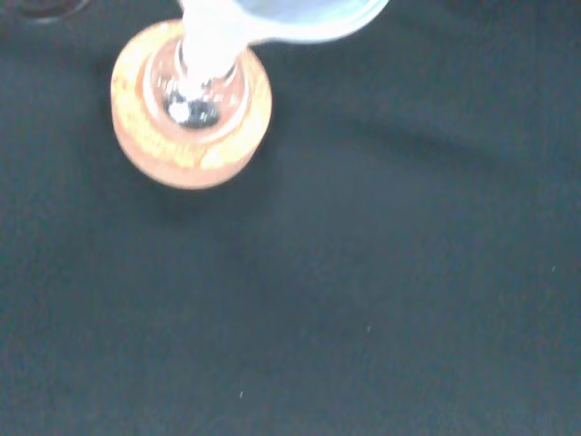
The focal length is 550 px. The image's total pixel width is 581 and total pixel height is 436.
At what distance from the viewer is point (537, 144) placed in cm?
37.0

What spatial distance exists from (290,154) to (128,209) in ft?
0.309

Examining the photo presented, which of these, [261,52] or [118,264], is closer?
[118,264]

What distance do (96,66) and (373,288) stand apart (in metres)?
0.192

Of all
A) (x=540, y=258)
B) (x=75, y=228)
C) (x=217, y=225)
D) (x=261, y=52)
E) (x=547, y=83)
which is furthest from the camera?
(x=547, y=83)

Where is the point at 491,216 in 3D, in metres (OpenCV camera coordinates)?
(0.123, -0.001, 0.347)

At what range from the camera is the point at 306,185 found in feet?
1.034

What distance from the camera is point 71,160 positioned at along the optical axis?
0.281 metres

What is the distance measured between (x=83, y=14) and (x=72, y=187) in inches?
3.79

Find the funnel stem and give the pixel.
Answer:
(210, 41)

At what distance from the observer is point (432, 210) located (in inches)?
13.22

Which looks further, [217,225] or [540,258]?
[540,258]

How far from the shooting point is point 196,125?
0.891 feet

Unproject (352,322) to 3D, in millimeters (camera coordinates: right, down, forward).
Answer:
(33, 57, 305)

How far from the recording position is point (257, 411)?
0.916 feet

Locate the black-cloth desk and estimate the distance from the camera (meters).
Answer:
(381, 272), 0.317 meters

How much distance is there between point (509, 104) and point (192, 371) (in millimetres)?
264

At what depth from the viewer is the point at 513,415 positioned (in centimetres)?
32.0

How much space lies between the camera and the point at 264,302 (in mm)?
293
